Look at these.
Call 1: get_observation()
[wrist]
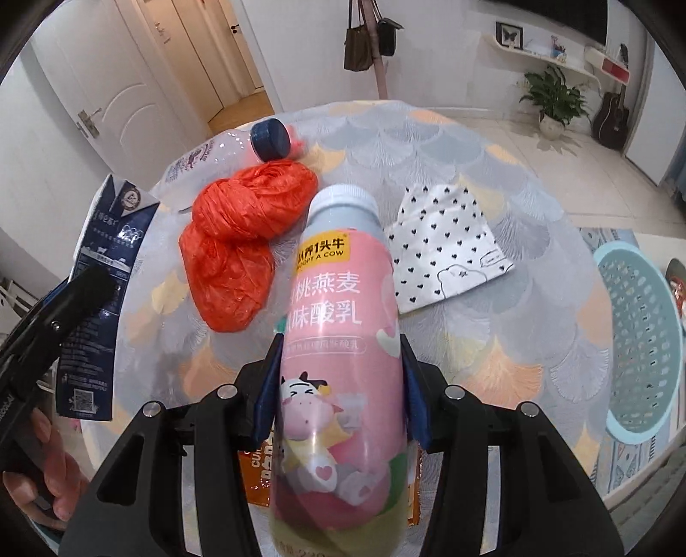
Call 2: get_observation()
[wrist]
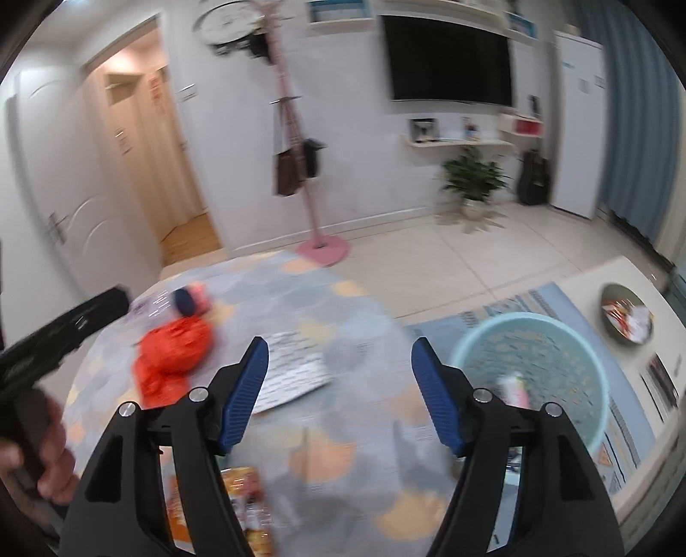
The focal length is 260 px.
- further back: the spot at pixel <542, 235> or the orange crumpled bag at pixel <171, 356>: The spot at pixel <542, 235>.
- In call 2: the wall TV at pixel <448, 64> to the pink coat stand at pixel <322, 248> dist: 61in.
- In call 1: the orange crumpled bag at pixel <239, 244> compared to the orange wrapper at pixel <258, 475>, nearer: The orange wrapper.
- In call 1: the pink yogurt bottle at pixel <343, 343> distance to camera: 3in.
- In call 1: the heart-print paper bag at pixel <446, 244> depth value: 6in.
